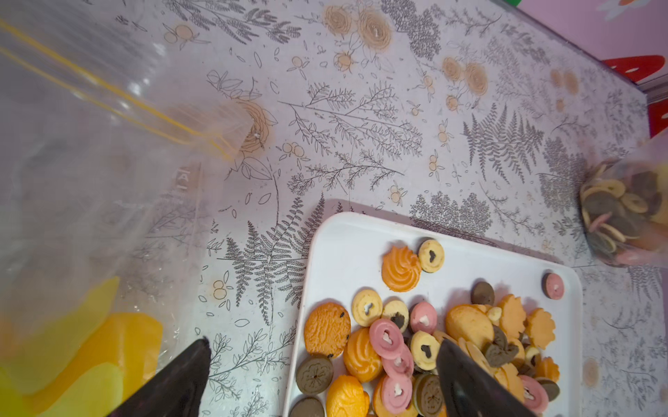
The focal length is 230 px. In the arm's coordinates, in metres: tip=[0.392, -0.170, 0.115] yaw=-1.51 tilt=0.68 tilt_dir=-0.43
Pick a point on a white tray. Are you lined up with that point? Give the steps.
White tray: at (353, 239)
Spot straight below the gripper: (281, 298)
Gap right in the picture: about 0.063 m
Gap up in the picture: about 0.044 m
Picture right, in the arm's axes = (cos(yaw), sin(yaw)) = (cos(-1.51), sin(-1.51)) = (0.061, -0.998)
Picture up, in the arm's axes = (-sin(yaw), cos(yaw)) = (0.998, 0.061)
Move = gap right * picture right + gap up * picture up = 0.063 * (0.061, -0.998) + 0.044 * (0.998, 0.061) = (0.048, -0.060) m
Goal = tip + move = (0.392, -0.170) + (0.048, -0.060) = (0.440, -0.230) m
Length of the move = sqrt(0.048^2 + (-0.060)^2) = 0.077 m
Lined up (within 0.02 m)? 0.077 >= 0.02, so no
